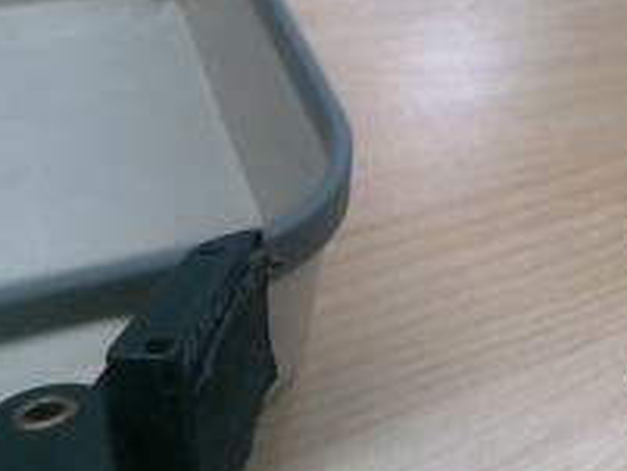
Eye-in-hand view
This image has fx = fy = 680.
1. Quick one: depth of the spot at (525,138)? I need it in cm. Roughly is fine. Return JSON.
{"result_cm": 30}
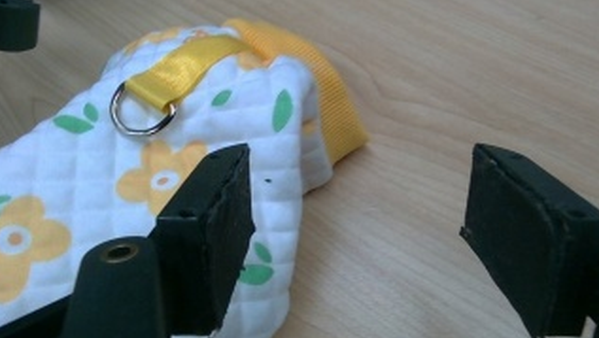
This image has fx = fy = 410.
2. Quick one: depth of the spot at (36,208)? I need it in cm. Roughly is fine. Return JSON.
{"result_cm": 13}
